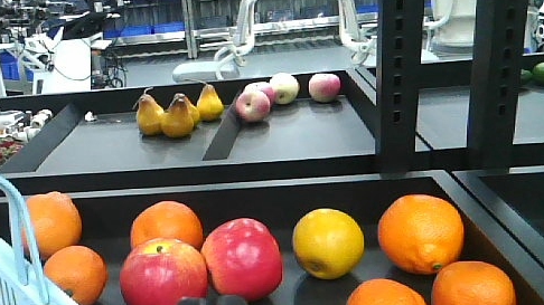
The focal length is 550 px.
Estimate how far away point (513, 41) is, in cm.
72.5
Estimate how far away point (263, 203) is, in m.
0.805
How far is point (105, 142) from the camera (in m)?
1.335
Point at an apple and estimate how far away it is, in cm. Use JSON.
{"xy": [162, 270], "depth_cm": 58.1}
